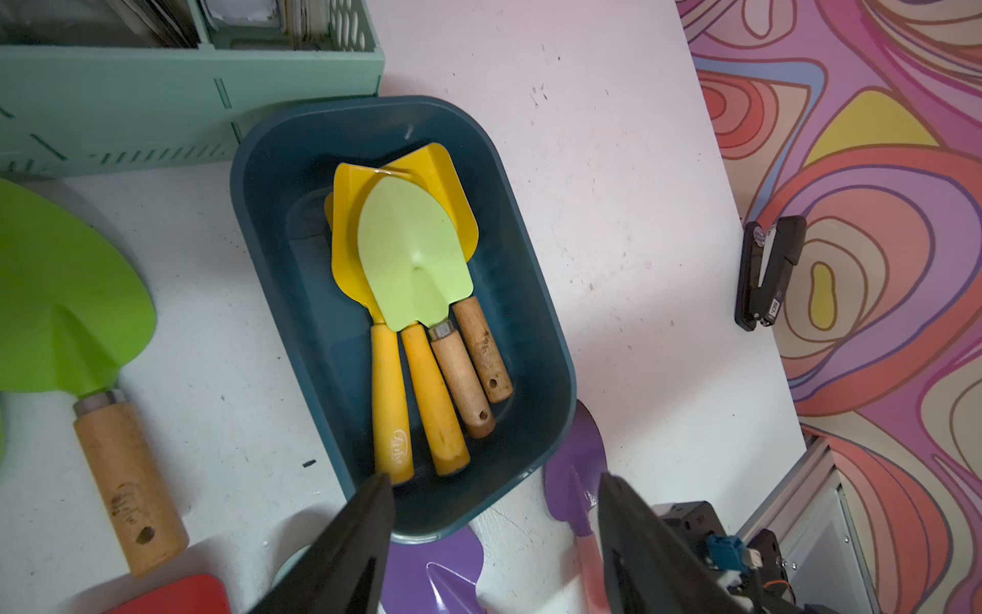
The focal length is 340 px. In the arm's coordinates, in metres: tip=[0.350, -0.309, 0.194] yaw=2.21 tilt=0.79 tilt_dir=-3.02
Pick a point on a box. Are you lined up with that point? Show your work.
Box: pixel (547, 341)
Spot straight below the gripper: (388, 425)
Offset right in the image ≈ 0.109 m
Offset up in the image ≈ 0.055 m
Image right, in the arm's axes = (cos(yaw), sin(yaw)) = (cos(2.21), sin(2.21)) = (-0.597, 0.803)
Image up, in the arm's axes = (-sin(yaw), cos(yaw)) = (-0.803, -0.597)
Move = offset right × image right + offset up × image up = 0.109 × (-0.597, 0.803) + 0.055 × (-0.803, -0.597) = (-0.109, 0.055) m
Goal = tip + move = (0.350, -0.309) + (-0.109, 0.055) = (0.241, -0.254) m
Distance to move = √((-0.109)² + 0.055²) = 0.122 m
Lined up (within 0.02 m)? 0.122 ≥ 0.02, so no
